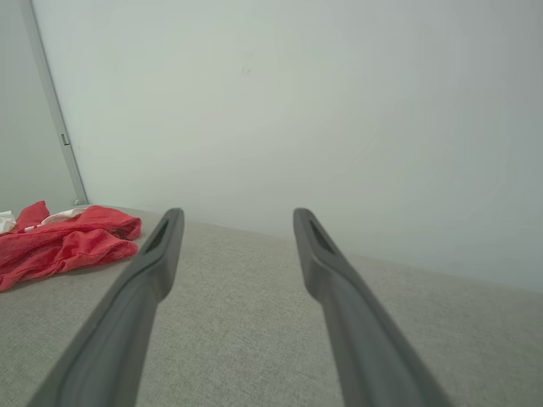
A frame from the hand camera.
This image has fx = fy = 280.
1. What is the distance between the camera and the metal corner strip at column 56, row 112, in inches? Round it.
It's 30 in away.
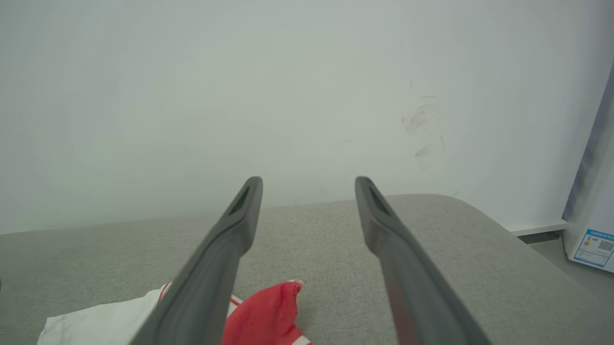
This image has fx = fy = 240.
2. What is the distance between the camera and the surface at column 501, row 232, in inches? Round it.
It's 13 in away.
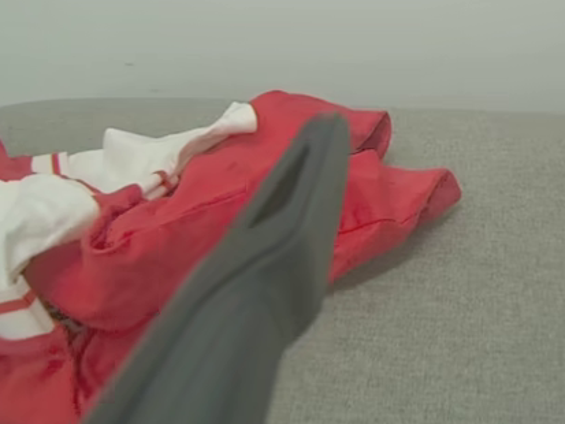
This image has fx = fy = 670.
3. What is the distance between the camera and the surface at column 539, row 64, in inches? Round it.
It's 24 in away.
